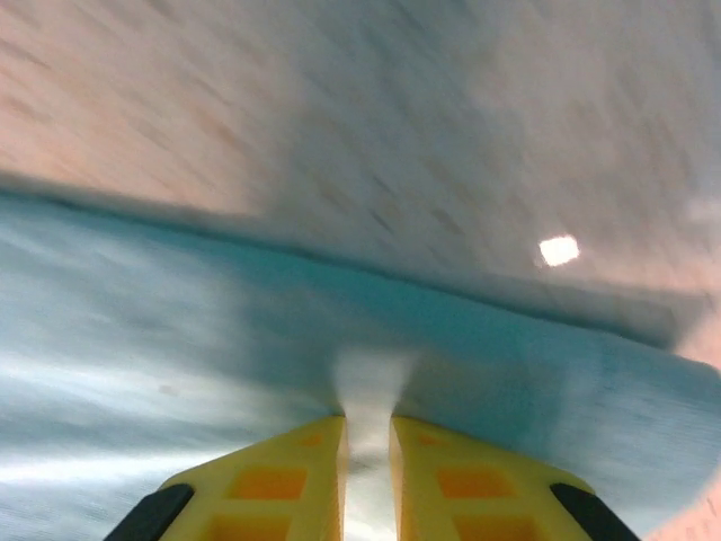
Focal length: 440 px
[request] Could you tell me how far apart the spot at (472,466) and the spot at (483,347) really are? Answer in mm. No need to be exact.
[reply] about 19 mm
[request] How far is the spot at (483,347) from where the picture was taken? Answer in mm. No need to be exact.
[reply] about 74 mm
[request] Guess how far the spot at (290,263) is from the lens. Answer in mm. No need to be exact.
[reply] about 70 mm
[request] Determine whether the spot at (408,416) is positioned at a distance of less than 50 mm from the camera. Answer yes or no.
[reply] no
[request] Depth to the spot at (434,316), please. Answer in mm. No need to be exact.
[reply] about 73 mm
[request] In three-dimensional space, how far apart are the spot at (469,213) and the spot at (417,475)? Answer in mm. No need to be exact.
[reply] about 40 mm
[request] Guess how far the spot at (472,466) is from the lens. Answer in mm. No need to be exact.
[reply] about 70 mm
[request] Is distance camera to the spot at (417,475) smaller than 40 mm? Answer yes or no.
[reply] no
